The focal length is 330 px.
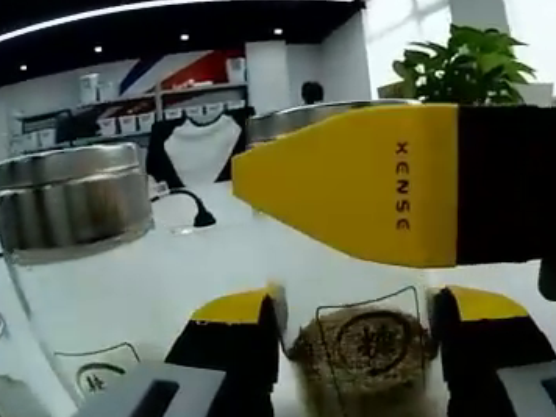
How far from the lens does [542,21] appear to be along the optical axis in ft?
4.766

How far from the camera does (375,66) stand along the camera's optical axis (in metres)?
3.829

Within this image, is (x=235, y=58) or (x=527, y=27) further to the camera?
(x=235, y=58)

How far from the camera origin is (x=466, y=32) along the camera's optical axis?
0.636 metres

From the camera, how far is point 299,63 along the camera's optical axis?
5056 millimetres

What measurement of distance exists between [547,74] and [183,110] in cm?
468.9

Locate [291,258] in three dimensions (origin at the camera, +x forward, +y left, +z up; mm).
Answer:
(85, -3, -13)

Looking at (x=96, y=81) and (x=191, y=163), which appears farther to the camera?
(x=96, y=81)

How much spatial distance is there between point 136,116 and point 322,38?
335.0cm

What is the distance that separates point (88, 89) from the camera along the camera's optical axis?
14.136ft

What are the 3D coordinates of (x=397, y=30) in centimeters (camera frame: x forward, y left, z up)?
(318.4, -131.3, 204.0)

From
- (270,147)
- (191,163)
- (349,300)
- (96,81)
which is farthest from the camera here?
(96,81)

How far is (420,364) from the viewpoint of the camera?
0.087 m

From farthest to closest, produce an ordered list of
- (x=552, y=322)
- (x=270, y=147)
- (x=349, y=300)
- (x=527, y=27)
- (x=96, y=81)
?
(x=96, y=81) > (x=527, y=27) > (x=552, y=322) > (x=349, y=300) > (x=270, y=147)

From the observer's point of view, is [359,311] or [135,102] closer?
[359,311]

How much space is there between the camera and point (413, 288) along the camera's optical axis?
82mm

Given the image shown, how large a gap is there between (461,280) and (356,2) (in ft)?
15.320

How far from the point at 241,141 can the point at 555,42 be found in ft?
7.144

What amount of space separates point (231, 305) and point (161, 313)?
0.167 meters

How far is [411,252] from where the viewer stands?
0.047 m

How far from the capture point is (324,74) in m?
5.200

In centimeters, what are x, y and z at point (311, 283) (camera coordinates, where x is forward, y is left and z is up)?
(8.4, -0.8, -2.0)

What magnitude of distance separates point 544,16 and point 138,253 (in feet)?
8.610
